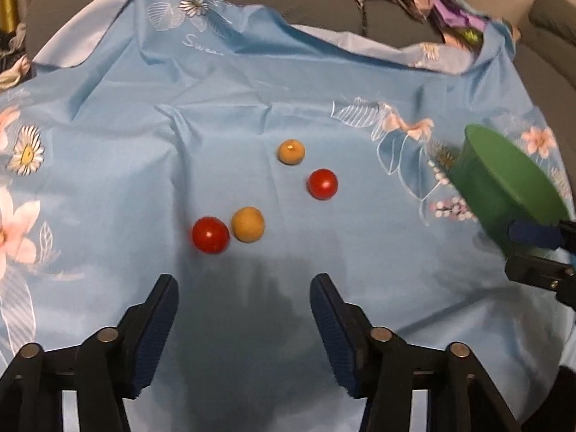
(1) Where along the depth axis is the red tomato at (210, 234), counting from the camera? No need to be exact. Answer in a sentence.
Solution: The red tomato at (210, 234) appears at a camera distance of 20 cm.
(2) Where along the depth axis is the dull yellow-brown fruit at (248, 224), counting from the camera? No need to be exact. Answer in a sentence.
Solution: The dull yellow-brown fruit at (248, 224) appears at a camera distance of 21 cm.
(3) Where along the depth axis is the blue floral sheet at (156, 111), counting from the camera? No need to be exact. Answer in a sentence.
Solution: The blue floral sheet appears at a camera distance of 26 cm.
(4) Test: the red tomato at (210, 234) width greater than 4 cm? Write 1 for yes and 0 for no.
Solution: 0
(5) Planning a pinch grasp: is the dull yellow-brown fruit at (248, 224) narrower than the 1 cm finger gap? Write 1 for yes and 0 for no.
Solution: 0
